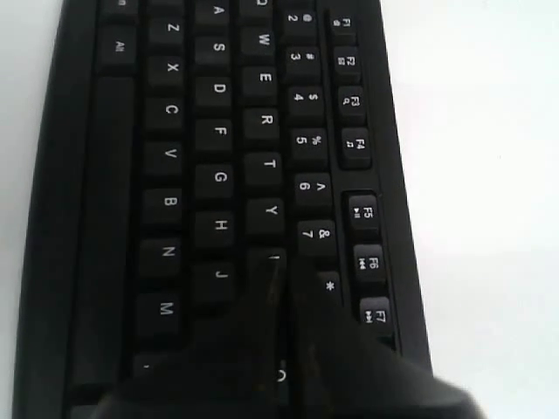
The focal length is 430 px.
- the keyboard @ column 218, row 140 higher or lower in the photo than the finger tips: Higher
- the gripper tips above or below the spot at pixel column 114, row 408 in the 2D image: Above
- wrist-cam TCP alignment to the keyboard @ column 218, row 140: Left: 2.5 cm and up: 3.3 cm
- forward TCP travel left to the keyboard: 6.7 cm
